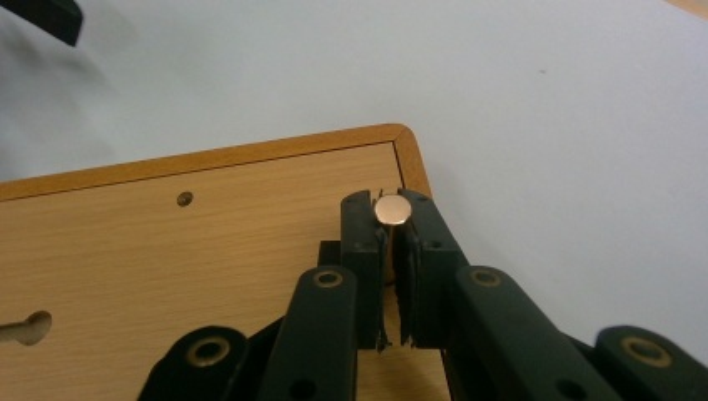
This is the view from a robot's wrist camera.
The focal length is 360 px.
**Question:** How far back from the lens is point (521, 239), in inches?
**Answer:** 6.3in or so.

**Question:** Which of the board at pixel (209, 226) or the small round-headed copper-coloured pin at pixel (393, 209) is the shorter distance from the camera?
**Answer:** The small round-headed copper-coloured pin is nearer.

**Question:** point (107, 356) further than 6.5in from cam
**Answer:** No.

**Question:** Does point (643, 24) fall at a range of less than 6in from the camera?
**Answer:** No.

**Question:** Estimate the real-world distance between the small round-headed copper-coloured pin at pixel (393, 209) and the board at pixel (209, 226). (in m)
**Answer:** It comes to 0.065m.

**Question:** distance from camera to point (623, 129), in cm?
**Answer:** About 19.5cm.

